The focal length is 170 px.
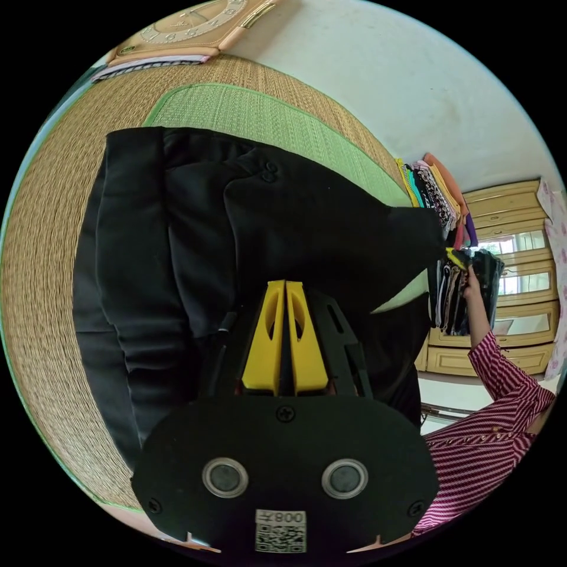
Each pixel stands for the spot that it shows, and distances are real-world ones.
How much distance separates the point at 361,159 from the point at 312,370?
50.5 centimetres

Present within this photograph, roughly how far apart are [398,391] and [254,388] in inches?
20.26

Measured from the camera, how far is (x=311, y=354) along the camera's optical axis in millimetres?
73

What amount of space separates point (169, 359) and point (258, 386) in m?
0.080

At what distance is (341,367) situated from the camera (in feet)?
0.219

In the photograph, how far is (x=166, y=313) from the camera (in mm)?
93

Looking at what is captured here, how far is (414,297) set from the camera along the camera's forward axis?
0.468m

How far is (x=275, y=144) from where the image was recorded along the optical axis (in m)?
0.187

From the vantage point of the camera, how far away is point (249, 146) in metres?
0.149

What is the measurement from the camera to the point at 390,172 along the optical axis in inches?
19.34

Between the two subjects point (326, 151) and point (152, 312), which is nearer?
point (152, 312)

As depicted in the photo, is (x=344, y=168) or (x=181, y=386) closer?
(x=181, y=386)

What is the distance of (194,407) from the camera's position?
0.045 m

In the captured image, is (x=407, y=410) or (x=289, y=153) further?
(x=407, y=410)

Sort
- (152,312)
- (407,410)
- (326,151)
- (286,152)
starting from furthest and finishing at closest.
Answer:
(407,410) → (326,151) → (286,152) → (152,312)

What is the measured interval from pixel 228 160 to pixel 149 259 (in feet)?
0.405

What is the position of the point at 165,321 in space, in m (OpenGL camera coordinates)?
(-0.081, -0.022, -0.093)

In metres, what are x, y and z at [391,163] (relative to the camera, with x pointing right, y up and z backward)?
(0.477, 0.563, -0.533)

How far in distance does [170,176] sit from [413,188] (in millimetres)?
979

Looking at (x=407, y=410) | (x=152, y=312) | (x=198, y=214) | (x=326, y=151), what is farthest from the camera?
(x=407, y=410)

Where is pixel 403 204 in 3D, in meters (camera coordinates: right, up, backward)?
(0.482, 0.346, -0.526)

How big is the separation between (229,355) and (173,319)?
58 mm

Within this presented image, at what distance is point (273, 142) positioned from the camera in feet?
0.606
